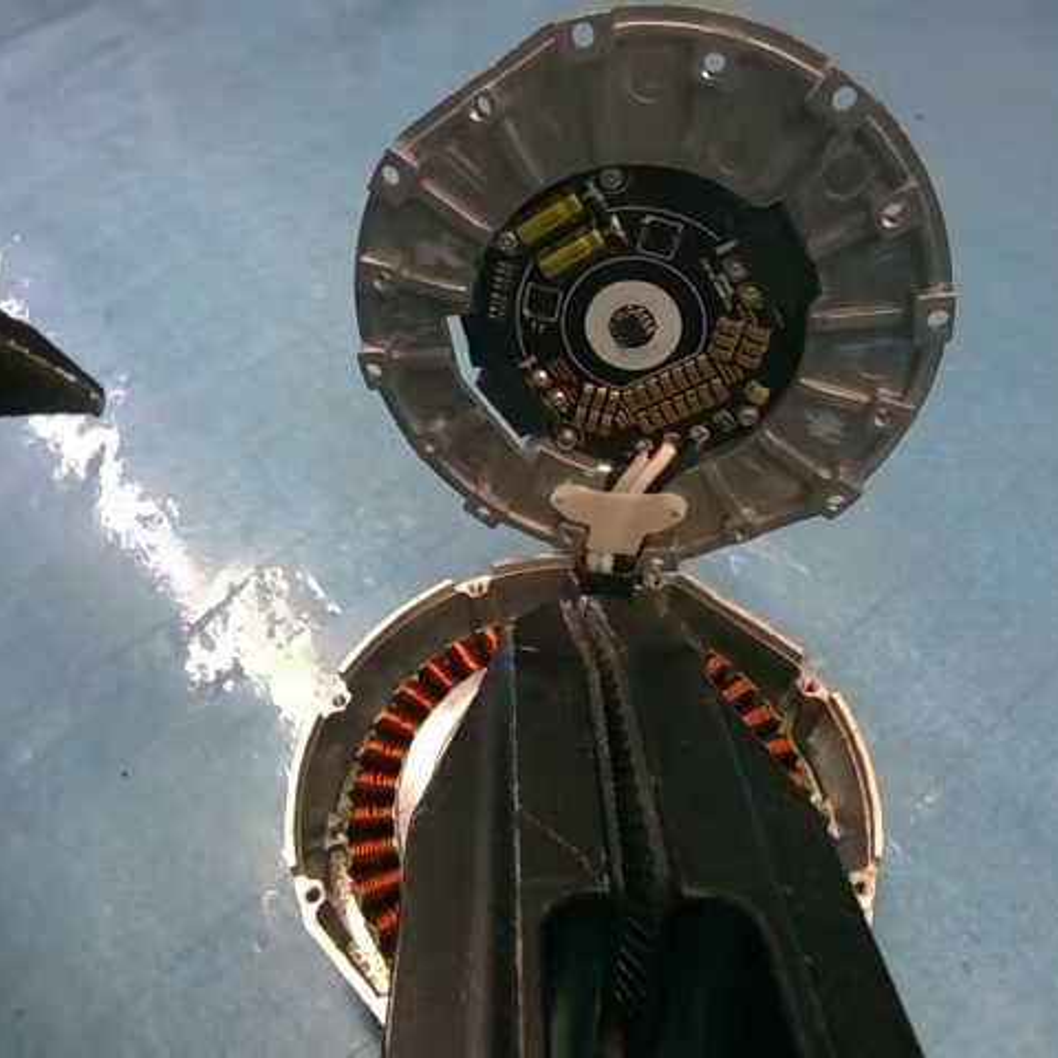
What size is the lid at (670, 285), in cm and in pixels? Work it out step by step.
True span ≈ 9.2 cm
Endpoints: (430, 463), (893, 121)
Span in pixels = √((893 - 430)² + (463 - 121)²) = 576 px
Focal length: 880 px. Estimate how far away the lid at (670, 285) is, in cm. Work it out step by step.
Distance from the camera = focal length × true span / span in pixels = 880 × 9.2 / 576 = 14.1 cm
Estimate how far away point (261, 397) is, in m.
0.268
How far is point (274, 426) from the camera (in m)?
0.259
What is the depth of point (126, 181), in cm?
35.9
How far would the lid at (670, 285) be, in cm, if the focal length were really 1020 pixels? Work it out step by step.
Distance from the camera = focal length × true span / span in pixels = 1020 × 9.2 / 576 = 16.3 cm
